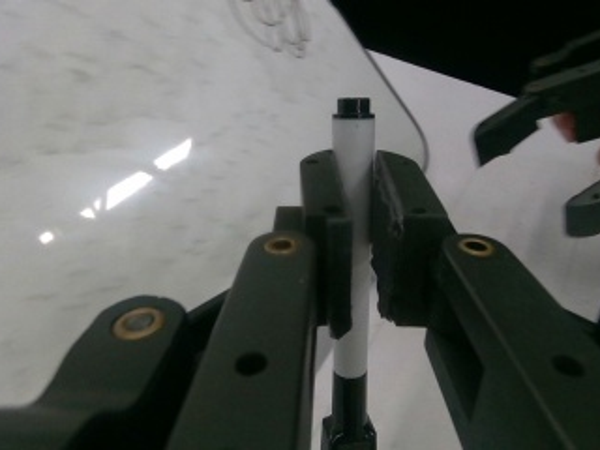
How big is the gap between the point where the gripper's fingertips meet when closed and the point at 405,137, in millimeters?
218

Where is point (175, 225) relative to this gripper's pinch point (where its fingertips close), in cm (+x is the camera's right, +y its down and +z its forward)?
(-6.9, 0.5, 8.2)

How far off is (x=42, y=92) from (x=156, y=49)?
5.8cm

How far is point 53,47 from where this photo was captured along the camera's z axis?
18.0 cm

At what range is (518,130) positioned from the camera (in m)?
0.208

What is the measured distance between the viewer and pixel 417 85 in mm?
465

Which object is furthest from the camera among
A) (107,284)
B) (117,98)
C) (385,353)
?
(385,353)

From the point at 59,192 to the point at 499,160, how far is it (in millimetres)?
348

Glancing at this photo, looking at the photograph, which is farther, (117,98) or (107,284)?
(117,98)

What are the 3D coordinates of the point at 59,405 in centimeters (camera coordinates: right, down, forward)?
(-2.9, 2.2, 5.1)

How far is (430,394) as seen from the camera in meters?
0.221

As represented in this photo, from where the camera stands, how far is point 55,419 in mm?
47

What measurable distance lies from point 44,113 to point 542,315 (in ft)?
0.620

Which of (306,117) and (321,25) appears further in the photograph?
(321,25)

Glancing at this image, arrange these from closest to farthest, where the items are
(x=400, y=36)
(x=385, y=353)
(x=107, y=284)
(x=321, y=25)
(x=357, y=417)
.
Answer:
(x=357, y=417), (x=107, y=284), (x=385, y=353), (x=321, y=25), (x=400, y=36)

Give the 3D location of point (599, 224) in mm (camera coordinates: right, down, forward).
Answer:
(134, 0, 173)

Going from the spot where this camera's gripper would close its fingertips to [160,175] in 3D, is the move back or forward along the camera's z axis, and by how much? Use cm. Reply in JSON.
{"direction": "forward", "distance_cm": 8.4}

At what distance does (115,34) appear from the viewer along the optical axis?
0.197 meters

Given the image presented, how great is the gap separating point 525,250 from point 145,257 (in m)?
0.261

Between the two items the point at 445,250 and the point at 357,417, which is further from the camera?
the point at 357,417

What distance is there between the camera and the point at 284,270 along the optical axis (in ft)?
0.239

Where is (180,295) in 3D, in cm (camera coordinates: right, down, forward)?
(-5.2, 3.1, 18.3)

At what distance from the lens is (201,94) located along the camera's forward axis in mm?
214

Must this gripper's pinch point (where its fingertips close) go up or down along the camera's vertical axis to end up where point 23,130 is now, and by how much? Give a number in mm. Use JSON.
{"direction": "up", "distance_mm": 32}

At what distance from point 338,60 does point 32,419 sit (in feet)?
0.912

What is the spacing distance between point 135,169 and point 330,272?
0.437 ft

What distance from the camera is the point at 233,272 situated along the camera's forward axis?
0.653 feet
